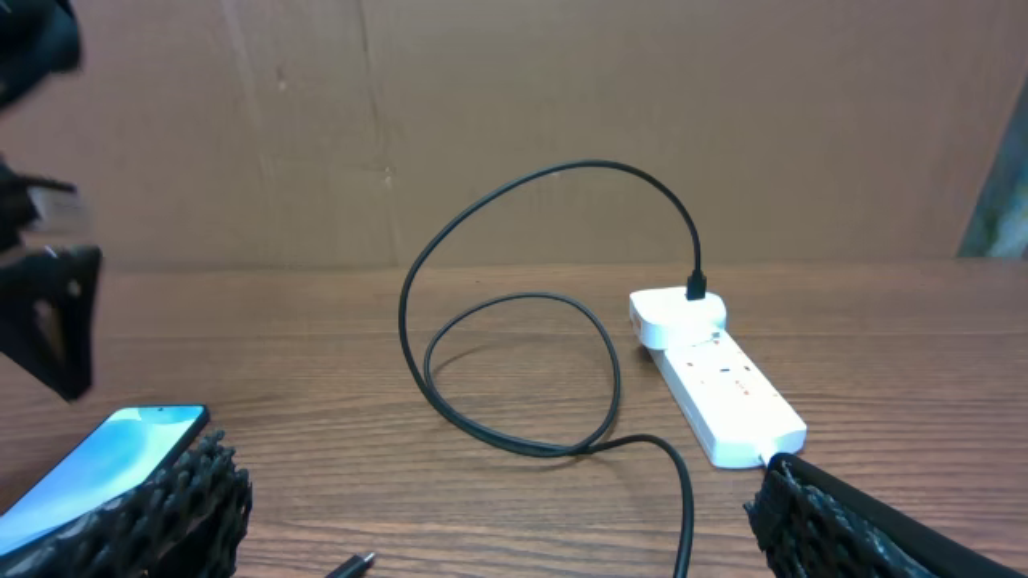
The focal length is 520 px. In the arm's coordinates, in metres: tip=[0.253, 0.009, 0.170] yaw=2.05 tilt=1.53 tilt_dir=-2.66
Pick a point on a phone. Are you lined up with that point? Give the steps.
Phone: at (145, 435)
Spot straight below the gripper: below the image
Offset right in the image ≈ -0.268 m
Offset up in the image ≈ 0.213 m
Image right, in the arm's axes = (cos(yaw), sin(yaw)) = (cos(2.05), sin(2.05)) = (-0.461, 0.887)
Image up, in the arm's axes = (-sin(yaw), cos(yaw)) = (-0.887, -0.461)
Move = offset right × image right + offset up × image up = -0.268 × (-0.461, 0.887) + 0.213 × (-0.887, -0.461) = (-0.065, -0.336) m
Target = tip + move = (0.253, 0.009) + (-0.065, -0.336) = (0.188, -0.327) m
Distance to move = √((-0.065)² + (-0.336)²) = 0.342 m
Lined up (within 0.02 m)? 0.342 ≥ 0.02, so no
